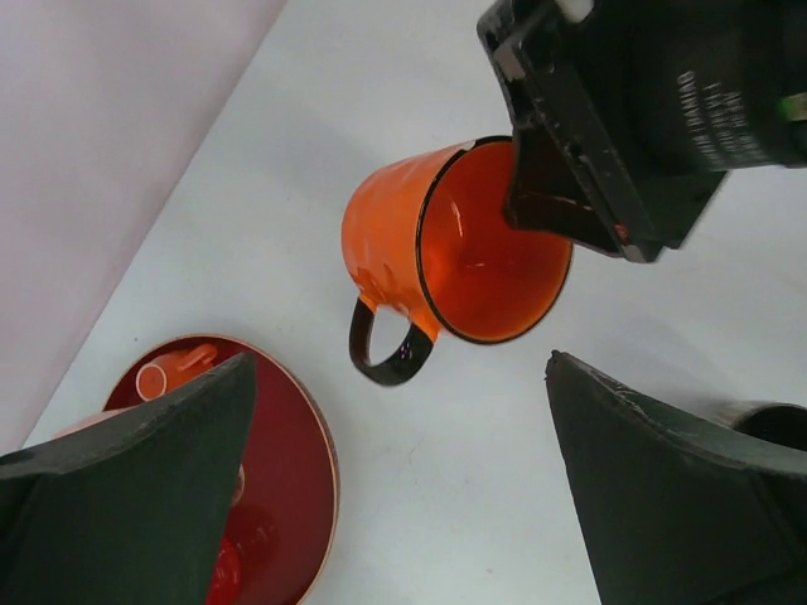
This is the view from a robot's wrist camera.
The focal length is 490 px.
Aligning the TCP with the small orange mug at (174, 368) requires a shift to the left.
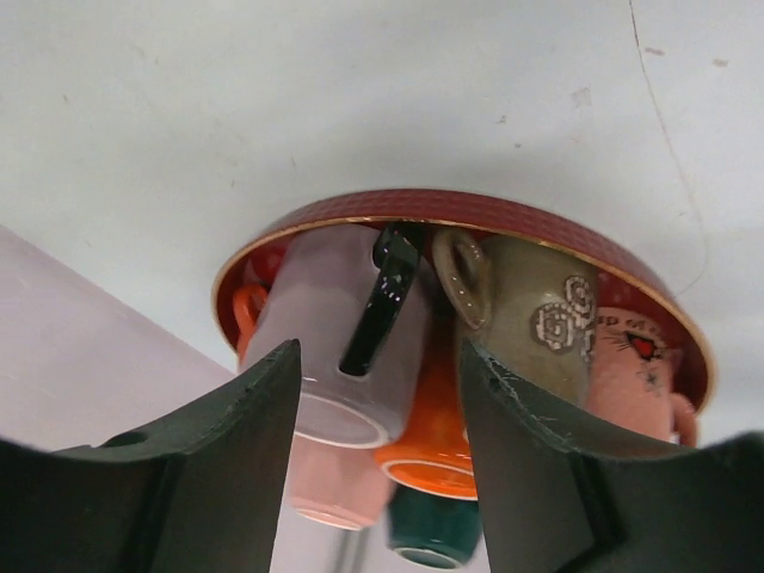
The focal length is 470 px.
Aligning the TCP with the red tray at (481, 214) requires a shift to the right.
